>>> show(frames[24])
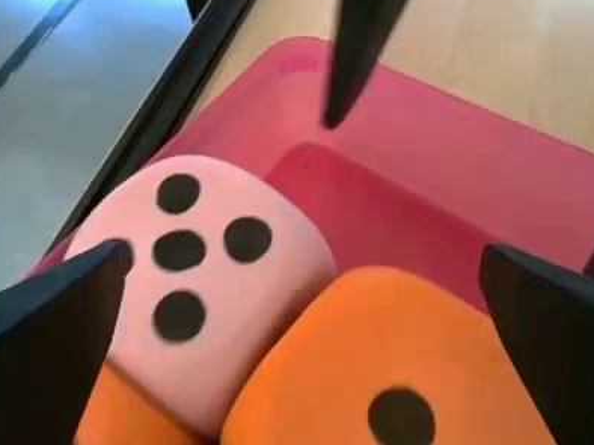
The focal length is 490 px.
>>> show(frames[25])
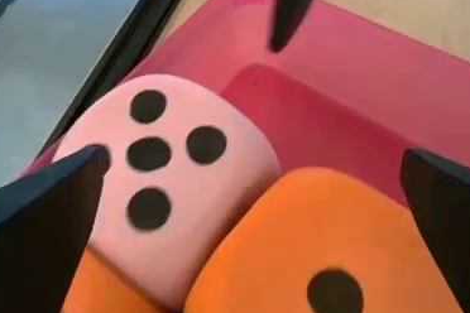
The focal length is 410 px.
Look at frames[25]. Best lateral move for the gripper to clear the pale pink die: right.
